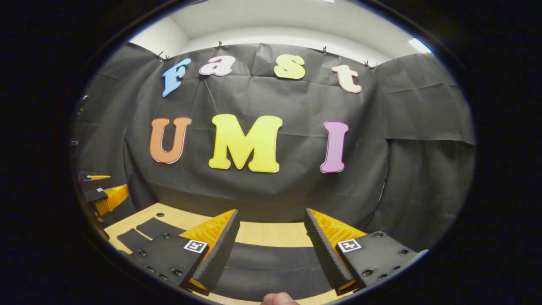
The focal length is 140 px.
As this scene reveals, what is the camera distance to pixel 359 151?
0.74 m

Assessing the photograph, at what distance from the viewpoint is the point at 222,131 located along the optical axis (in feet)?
2.30

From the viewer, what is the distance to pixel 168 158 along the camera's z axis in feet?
2.24

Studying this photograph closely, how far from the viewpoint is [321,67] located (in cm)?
75.1

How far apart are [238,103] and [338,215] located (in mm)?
1009

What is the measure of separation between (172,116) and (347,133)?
44.79 inches

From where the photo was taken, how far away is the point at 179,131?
2.275ft

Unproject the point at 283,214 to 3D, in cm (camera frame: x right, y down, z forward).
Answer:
(6.4, 38.5, 70.9)

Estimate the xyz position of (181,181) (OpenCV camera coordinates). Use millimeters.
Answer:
(-544, 176, 676)

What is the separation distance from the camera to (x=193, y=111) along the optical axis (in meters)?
0.70

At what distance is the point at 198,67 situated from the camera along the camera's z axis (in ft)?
2.28

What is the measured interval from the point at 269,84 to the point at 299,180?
2.185 feet

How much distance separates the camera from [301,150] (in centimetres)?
72.3

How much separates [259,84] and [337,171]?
29.78 inches

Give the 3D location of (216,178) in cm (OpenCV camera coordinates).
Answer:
(-30.5, 13.9, 69.0)

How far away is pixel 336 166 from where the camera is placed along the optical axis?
730 mm

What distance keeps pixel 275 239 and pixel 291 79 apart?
102.4cm

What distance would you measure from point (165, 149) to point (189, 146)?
21.1 cm
